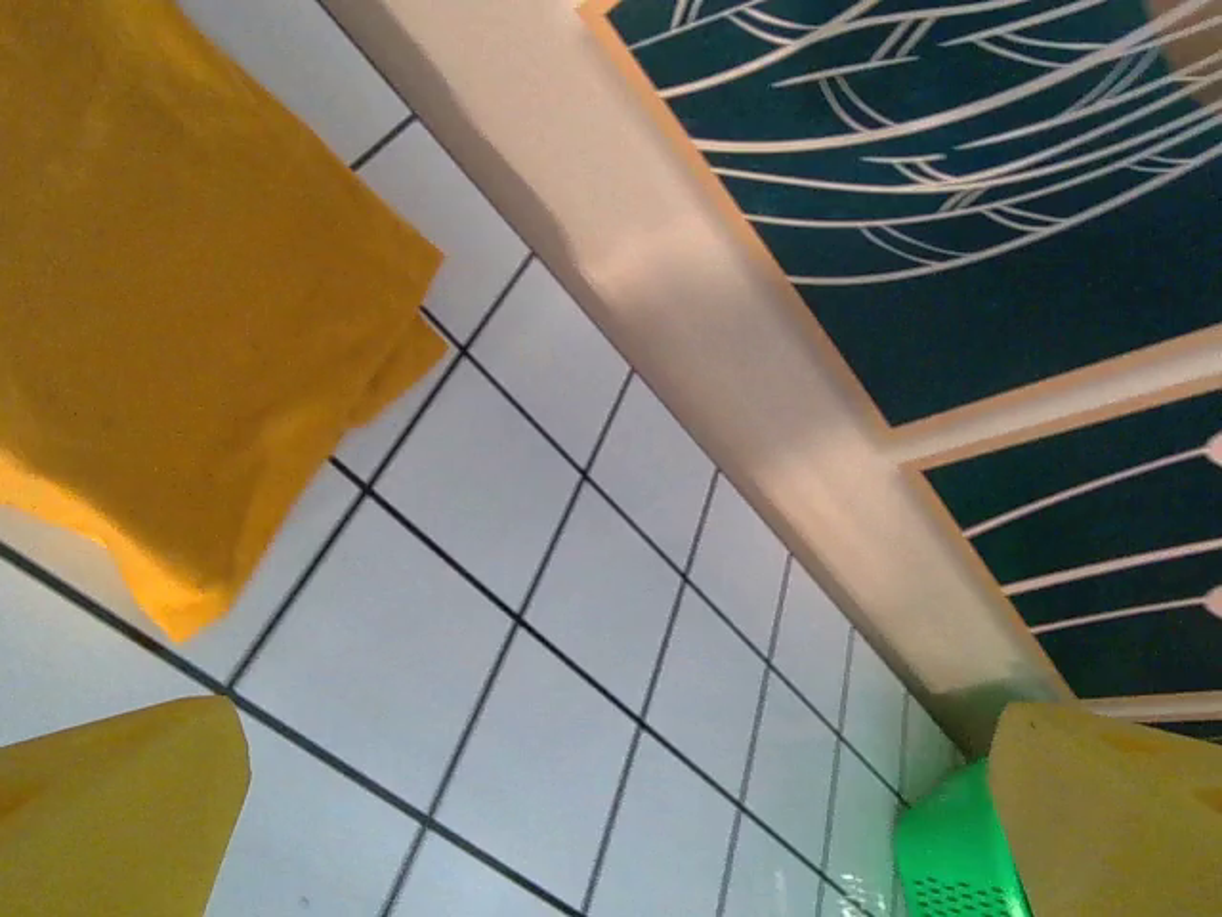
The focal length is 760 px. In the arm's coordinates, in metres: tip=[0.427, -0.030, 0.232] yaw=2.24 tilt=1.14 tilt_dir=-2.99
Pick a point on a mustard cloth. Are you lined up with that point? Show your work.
Mustard cloth: at (210, 291)
Where the gripper would land if lowered straight down: (80, 786)
Gap right in the image ~ -0.011 m, ignoring height (the point only appears right of the landing spot because of the viewpoint)
Gap up in the image ~ 0.167 m
Image right, in the arm's axes = (cos(yaw), sin(yaw)) = (cos(2.24), sin(2.24)) = (-0.620, 0.784)
Image up, in the arm's axes = (-sin(yaw), cos(yaw)) = (-0.784, -0.620)
Move = gap right * image right + gap up * image up = -0.011 * (-0.620, 0.784) + 0.167 * (-0.784, -0.620) = (-0.124, -0.112) m
Goal = tip + move = (0.427, -0.030) + (-0.124, -0.112) = (0.303, -0.142) m
Distance to move = sqrt((-0.124)**2 + (-0.112)**2) = 0.167 m
Lined up (within 0.02 m)? 0.167 >= 0.02, so no
